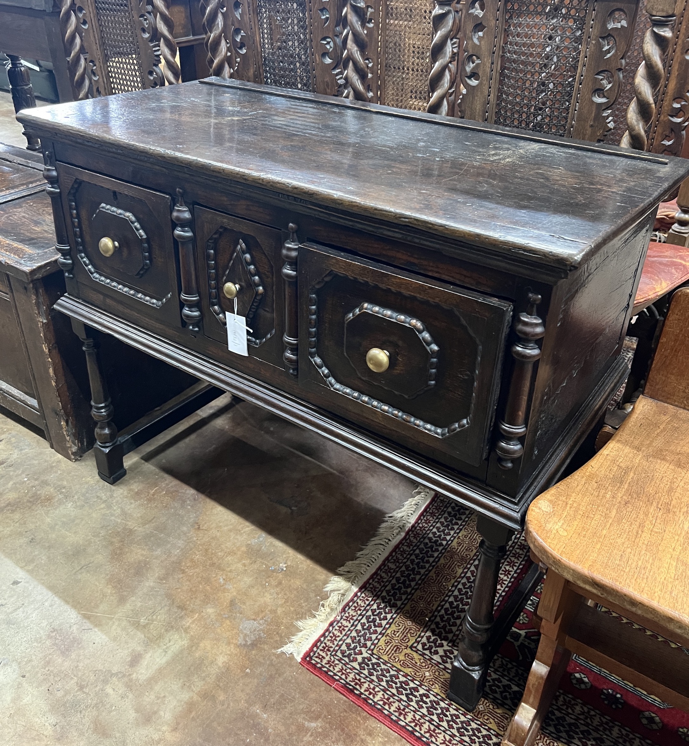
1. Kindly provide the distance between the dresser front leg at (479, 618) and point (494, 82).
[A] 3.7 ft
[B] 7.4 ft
[A]
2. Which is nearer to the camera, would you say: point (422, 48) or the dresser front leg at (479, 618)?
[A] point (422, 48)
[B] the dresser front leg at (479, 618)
[B]
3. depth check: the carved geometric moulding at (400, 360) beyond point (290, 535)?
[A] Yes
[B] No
[B]
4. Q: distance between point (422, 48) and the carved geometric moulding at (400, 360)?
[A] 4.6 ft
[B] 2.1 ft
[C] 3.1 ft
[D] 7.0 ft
[C]
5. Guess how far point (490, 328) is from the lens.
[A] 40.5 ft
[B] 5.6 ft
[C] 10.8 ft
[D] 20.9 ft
[B]
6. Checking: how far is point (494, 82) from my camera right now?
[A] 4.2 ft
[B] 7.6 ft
[B]
